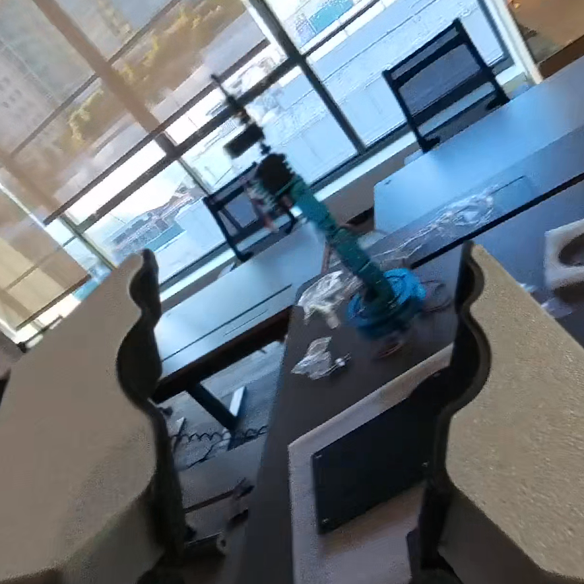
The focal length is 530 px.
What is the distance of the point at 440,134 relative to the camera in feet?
8.882

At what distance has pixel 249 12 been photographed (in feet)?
11.833

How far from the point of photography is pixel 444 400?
647mm

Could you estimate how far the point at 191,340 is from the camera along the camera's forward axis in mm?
2533

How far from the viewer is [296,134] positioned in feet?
13.319

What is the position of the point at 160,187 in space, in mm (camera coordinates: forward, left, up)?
(4434, 1081, 865)

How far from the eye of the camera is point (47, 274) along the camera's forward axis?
16.243ft

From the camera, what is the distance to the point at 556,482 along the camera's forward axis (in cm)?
7.0

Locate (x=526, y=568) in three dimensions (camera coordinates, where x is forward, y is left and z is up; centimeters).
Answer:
(6.1, -2.7, -3.2)

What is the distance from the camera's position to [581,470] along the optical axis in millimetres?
71

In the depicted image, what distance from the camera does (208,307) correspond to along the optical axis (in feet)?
9.048

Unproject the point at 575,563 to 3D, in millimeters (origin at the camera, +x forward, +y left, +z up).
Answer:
(61, -33, -32)
